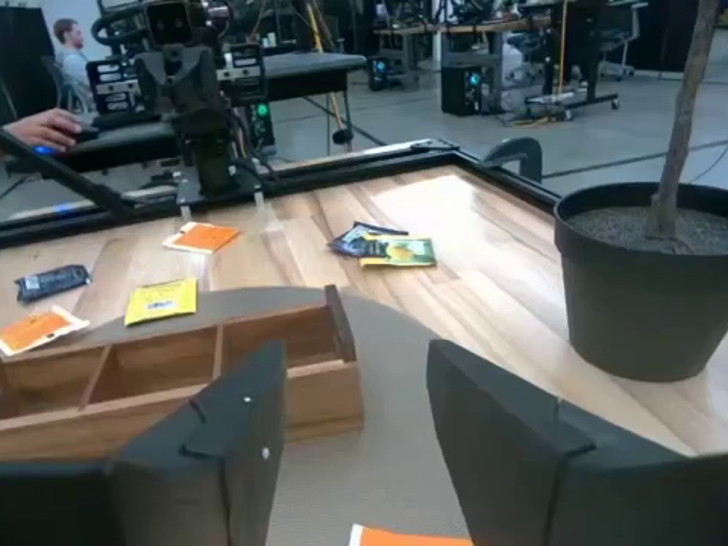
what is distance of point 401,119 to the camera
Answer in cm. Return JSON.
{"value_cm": 485.4}
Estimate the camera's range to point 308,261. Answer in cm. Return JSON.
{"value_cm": 52.1}
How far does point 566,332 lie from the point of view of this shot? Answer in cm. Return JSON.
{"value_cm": 37.9}
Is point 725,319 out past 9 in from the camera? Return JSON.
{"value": true}
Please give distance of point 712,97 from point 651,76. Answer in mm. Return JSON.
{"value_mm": 1051}
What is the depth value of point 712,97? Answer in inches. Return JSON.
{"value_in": 176.8}
